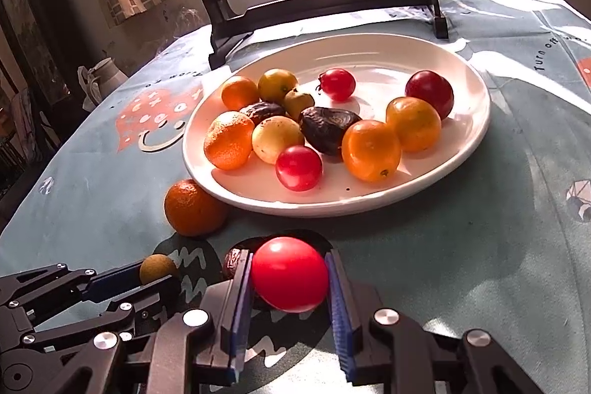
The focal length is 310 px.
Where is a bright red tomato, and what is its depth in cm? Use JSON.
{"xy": [427, 86], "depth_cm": 20.2}
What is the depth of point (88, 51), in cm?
127.5
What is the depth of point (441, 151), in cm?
19.4
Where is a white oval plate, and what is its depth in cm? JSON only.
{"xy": [380, 61], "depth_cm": 30.1}
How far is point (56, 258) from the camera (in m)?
0.250
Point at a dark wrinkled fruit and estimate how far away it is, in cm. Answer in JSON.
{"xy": [325, 126], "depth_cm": 20.5}
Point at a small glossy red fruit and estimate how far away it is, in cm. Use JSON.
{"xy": [289, 271], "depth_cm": 10.6}
